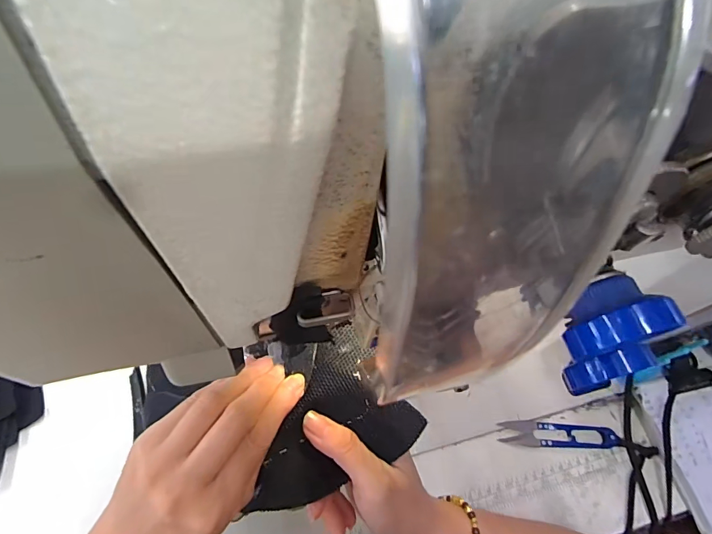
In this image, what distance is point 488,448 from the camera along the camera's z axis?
42.2 centimetres

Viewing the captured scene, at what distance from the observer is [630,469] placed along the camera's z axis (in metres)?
0.413

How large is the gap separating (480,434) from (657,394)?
0.648 feet

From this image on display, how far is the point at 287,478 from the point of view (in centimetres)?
25.1

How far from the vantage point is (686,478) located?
39.8 centimetres

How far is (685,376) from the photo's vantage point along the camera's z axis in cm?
45.1

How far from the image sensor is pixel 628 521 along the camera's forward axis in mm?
386

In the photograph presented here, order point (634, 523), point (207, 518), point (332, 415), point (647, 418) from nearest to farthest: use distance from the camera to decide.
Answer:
1. point (207, 518)
2. point (332, 415)
3. point (634, 523)
4. point (647, 418)

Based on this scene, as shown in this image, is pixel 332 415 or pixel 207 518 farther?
pixel 332 415

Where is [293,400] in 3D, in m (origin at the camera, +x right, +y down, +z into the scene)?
(-0.037, 0.079, 0.241)

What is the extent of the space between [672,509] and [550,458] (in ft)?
0.396

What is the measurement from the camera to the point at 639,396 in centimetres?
44.2

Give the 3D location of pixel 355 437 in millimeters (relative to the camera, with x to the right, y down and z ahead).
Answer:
(0, 104, 249)

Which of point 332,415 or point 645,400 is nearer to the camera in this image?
point 332,415

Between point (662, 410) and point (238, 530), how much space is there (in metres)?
0.440

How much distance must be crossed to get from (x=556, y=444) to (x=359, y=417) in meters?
0.284

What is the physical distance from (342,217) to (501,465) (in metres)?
0.409

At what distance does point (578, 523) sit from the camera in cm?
38.4

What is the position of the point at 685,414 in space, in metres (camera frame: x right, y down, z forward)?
(0.351, 0.158, 0.435)

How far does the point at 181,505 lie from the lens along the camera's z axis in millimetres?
193

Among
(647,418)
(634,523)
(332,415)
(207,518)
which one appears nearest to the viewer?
(207,518)

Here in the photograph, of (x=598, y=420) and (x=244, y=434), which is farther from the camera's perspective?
(x=598, y=420)
